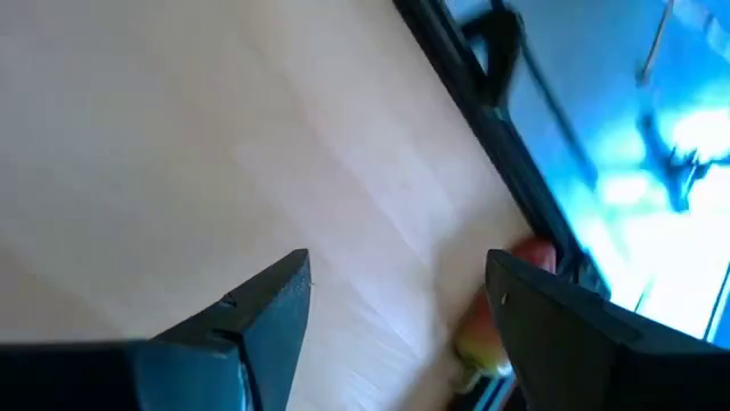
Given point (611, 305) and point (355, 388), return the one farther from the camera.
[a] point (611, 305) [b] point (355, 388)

[b] point (355, 388)

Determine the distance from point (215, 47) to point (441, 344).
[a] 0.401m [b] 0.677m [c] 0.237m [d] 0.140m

[c] 0.237m

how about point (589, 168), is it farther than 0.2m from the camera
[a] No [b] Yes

[b] Yes

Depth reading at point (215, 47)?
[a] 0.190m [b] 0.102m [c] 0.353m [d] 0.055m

[a] 0.190m

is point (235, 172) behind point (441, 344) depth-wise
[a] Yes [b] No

[b] No

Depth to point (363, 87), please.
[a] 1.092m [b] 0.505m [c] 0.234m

[c] 0.234m

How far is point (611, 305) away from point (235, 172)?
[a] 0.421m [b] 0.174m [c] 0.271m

[b] 0.174m

